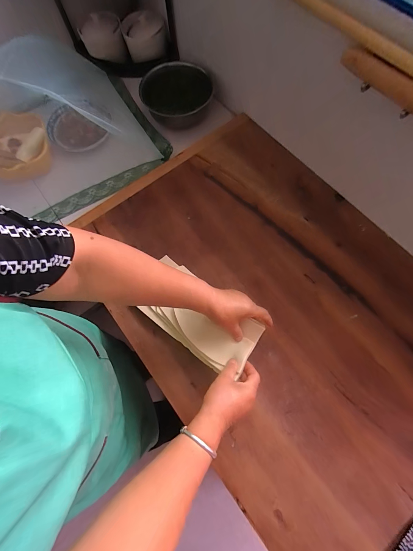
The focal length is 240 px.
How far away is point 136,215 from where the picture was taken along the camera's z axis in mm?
571

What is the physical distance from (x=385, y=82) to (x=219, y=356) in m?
0.510

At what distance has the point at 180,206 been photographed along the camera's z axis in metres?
0.571

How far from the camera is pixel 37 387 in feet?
0.637

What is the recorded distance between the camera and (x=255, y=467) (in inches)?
16.37

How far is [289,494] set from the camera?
1.326 feet

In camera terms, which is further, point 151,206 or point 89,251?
point 151,206

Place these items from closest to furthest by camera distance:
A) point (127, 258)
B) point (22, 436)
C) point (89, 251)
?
point (22, 436)
point (89, 251)
point (127, 258)

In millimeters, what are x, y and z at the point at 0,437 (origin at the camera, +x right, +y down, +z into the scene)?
(-114, 90, 132)

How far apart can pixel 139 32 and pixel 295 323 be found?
95.7 cm

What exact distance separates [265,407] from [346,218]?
452 millimetres

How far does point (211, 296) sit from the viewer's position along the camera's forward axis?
0.372m

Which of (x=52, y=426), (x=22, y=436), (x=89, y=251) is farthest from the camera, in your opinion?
(x=89, y=251)

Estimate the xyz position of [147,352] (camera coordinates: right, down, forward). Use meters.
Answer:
(-0.117, 0.153, 0.478)

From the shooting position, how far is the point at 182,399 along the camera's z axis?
1.464 ft

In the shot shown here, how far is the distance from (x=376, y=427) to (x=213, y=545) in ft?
3.403

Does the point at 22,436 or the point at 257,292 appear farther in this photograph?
the point at 257,292

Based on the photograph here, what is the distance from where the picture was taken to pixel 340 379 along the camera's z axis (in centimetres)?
45.4

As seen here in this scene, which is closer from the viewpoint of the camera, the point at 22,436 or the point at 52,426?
the point at 22,436

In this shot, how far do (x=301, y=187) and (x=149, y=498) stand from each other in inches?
24.81

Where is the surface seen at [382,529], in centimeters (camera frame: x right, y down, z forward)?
(28.5, 41.1, 38.7)

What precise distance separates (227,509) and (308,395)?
987 millimetres

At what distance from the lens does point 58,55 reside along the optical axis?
1.918 ft
